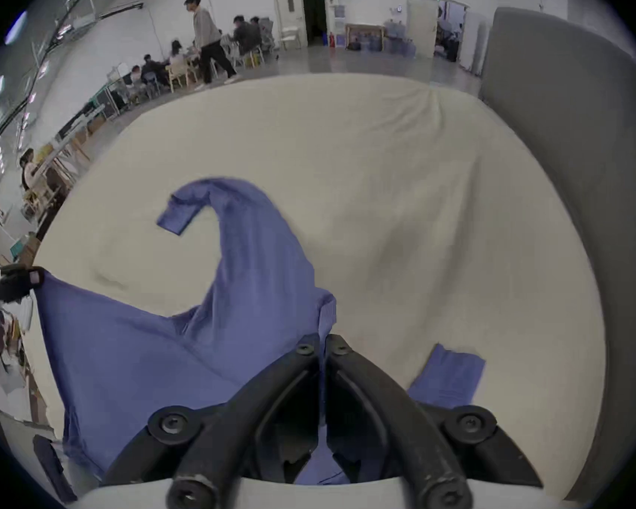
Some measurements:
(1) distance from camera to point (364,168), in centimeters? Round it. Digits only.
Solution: 37
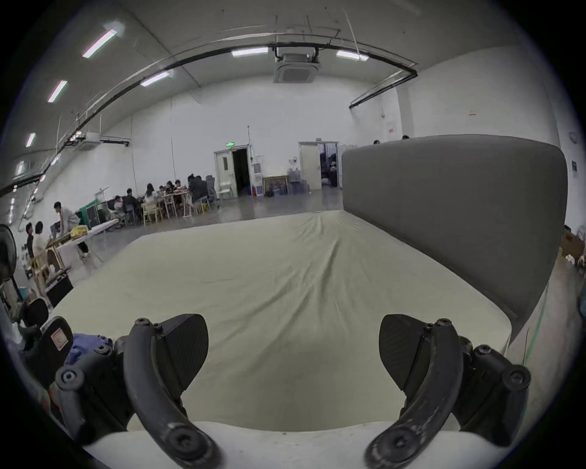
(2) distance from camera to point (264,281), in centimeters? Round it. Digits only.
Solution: 60
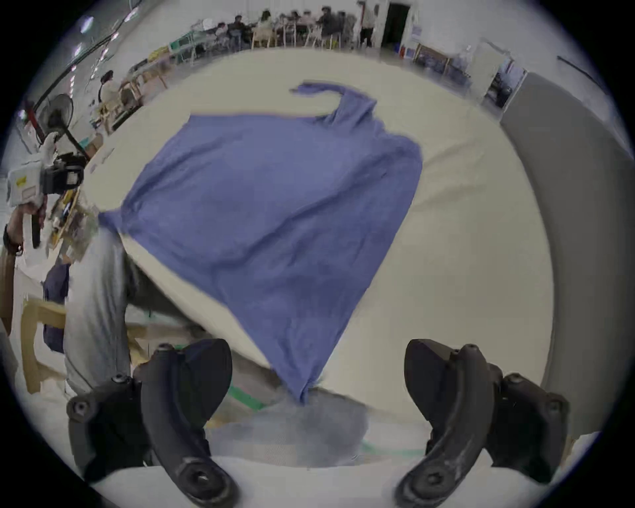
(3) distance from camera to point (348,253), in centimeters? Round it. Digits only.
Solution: 26
